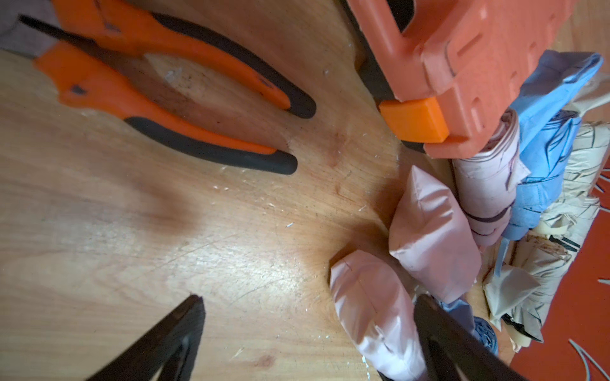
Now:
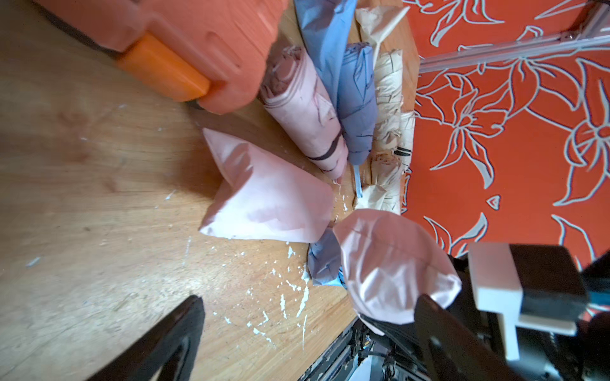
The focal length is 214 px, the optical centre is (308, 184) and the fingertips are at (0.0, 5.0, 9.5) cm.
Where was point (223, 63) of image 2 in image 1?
[474, 122]
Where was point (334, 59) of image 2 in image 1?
[533, 124]
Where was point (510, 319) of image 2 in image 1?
out of view
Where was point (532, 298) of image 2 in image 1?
out of view
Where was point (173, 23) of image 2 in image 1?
[460, 90]
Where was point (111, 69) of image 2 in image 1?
[369, 108]
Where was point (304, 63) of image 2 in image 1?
[515, 127]
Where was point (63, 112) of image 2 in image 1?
[338, 132]
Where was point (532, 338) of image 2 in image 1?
out of view
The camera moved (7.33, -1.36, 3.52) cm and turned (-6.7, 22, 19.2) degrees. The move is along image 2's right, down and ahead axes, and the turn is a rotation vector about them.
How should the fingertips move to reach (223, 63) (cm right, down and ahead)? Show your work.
In image 1: (474, 122)
Lens distortion: small
Without the rotation = (474, 122) rotated by (6.7, -22, -19.2) degrees = (346, 74)
Parallax in x = 346 − 223 = 123 px
Pixels from centre = 346 − 308 = 38 px
Depth = (focal length × move right − pixels from centre × move ahead) / parallax = (214 × 7.33 − 38 × 3.52) / 123 = (1568.62 − 133.76) / 123 = 1434.86 / 123 = 11.7 cm
Right of the camera ≈ -4.7 cm
Down from the camera ≈ -6.2 cm
Offset = (right, down, depth) − fingertips = (-4.7, -6.2, 11.7) − (0.0, 5.0, 9.5) = (-4.7, -11.2, 2.2) cm
Is that point where the fingertips would close? no
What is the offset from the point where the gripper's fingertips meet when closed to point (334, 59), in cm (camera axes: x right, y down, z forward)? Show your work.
In image 1: (533, 124)
Lens distortion: small
Without the rotation = (533, 124) rotated by (6.7, -22, -19.2) degrees = (386, 68)
Parallax in x = 386 − 334 = 52 px
Pixels from centre = 386 − 308 = 78 px
Depth = (focal length × move right − pixels from centre × move ahead) / parallax = (214 × 7.33 − 78 × 3.52) / 52 = (1568.62 − 274.56) / 52 = 1294.06 / 52 = 24.9 cm
Right of the camera ≈ 3.0 cm
Down from the camera ≈ -13.6 cm
Offset = (right, down, depth) − fingertips = (3.0, -13.6, 24.9) − (0.0, 5.0, 9.5) = (3.0, -18.6, 15.4) cm
Is that point where the fingertips would close? no
